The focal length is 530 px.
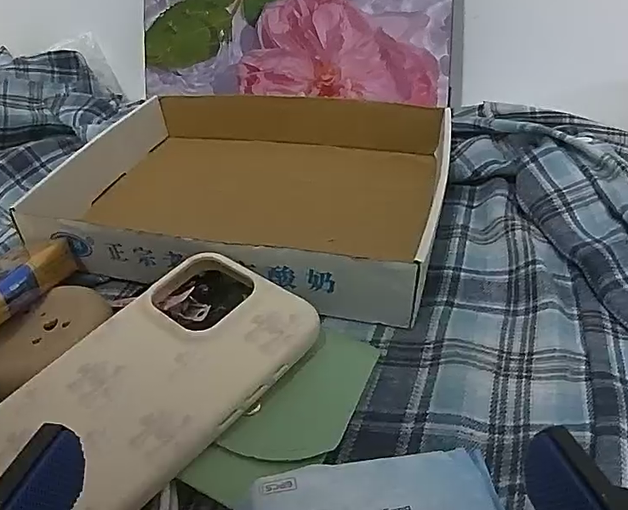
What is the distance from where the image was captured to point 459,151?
0.364 meters

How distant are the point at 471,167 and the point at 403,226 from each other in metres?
0.081

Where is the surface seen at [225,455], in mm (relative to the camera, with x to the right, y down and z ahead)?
(-31, 70, 172)

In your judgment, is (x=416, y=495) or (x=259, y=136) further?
(x=259, y=136)

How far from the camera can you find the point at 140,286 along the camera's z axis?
281mm

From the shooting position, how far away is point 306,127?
392 millimetres

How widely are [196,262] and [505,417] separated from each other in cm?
14.8

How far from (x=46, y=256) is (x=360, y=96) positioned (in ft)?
0.921

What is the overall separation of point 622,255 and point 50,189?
348 millimetres

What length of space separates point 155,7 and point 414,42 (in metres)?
0.255

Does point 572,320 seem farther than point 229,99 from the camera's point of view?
No

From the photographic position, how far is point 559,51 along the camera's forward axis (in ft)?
1.384

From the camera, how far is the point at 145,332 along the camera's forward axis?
7.82 inches

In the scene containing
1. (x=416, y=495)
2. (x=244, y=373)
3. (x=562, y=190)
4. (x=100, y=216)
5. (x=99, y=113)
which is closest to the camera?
(x=416, y=495)

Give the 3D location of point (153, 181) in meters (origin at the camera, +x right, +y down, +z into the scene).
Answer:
(-0.118, -0.055, 0.370)

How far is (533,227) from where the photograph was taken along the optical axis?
29.3cm

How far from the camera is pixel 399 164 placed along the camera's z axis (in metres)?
0.369

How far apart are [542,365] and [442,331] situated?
0.049 meters

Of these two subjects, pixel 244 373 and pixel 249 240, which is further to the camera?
pixel 249 240

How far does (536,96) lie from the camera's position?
0.454 m

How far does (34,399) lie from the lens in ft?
0.562

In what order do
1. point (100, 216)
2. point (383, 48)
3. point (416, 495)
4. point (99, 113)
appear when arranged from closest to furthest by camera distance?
point (416, 495)
point (100, 216)
point (383, 48)
point (99, 113)

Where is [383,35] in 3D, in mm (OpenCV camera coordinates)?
(57, -179, 398)
